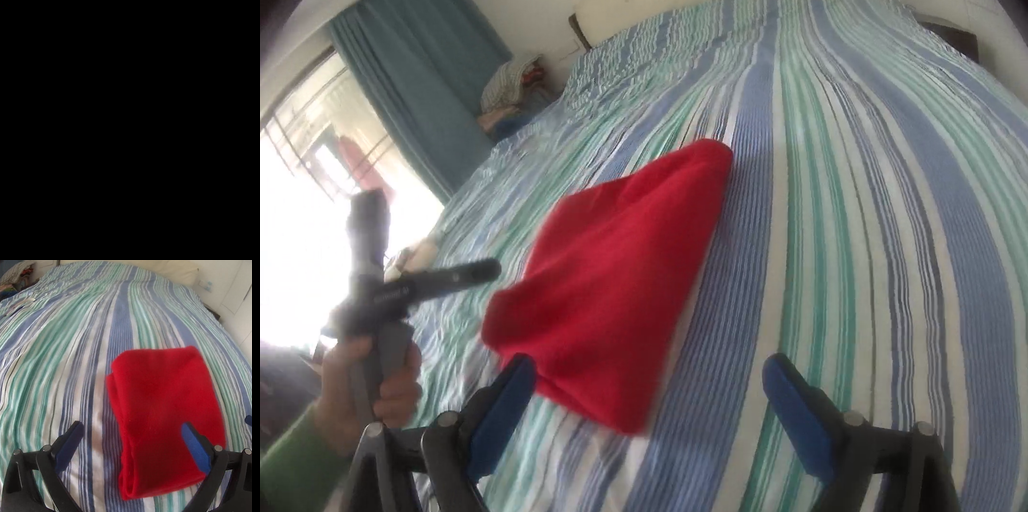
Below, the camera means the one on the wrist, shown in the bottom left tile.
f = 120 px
Of the two, the red sweater at (163, 407) and the striped bedspread at (54, 367), the one nearest the camera is the red sweater.
Of the two, the surface at (110, 324) and the surface at (170, 319), the one nearest the camera is the surface at (110, 324).
Of the two, the surface at (151, 489) and the surface at (82, 365), the one nearest the camera is the surface at (151, 489).
Of the two, the surface at (62, 349) and the surface at (168, 421), the one nearest the camera is the surface at (168, 421).
From the lens, the surface at (96, 453) is about 133 mm away.
